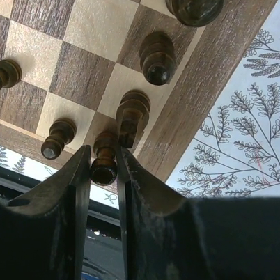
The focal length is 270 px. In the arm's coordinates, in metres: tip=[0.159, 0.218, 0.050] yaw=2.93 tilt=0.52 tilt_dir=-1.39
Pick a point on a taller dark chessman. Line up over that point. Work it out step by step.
Taller dark chessman: pixel (132, 115)
Going straight down, the gripper lands at: (102, 154)
Offset right in the image ~ 0.018 m
Offset up in the image ~ 0.029 m
Image right, in the arm's axes = (cos(yaw), sin(yaw)) = (cos(2.93), sin(2.93)) = (-0.978, 0.210)
Image up, in the arm's axes = (-sin(yaw), cos(yaw)) = (-0.210, -0.978)
Move = offset right * image right + offset up * image up = 0.018 * (-0.978, 0.210) + 0.029 * (-0.210, -0.978) = (-0.024, -0.025) m
New position = tip + move = (0.159, 0.218) + (-0.024, -0.025) = (0.135, 0.193) m
Distance to move = sqrt((-0.024)**2 + (-0.025)**2) = 0.035 m
Already lined up (within 0.02 m)? 0.035 >= 0.02, so no
